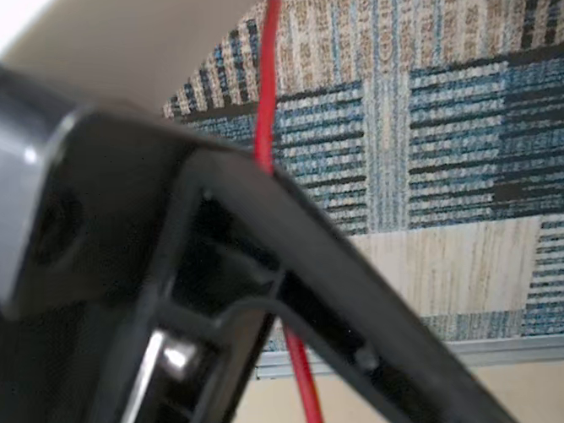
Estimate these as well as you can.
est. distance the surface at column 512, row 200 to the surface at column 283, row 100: 21.9 centimeters
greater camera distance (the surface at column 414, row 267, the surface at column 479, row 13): the surface at column 414, row 267
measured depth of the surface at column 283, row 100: 50.5 centimeters
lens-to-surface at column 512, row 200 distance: 55.4 centimeters
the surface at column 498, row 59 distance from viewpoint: 49.0 centimeters
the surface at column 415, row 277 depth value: 60.4 centimeters
